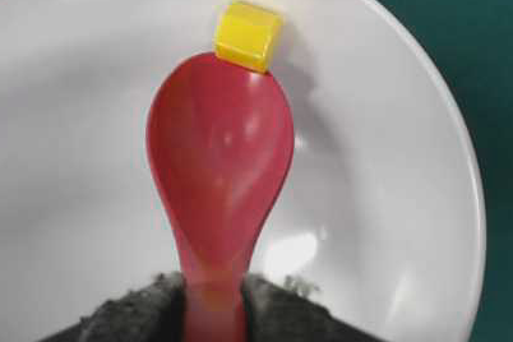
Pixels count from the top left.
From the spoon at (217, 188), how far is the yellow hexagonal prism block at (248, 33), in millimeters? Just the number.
41
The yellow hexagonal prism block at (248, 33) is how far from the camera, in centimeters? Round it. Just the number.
20
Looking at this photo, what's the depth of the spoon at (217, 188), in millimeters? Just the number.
184
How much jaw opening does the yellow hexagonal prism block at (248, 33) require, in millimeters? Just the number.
14
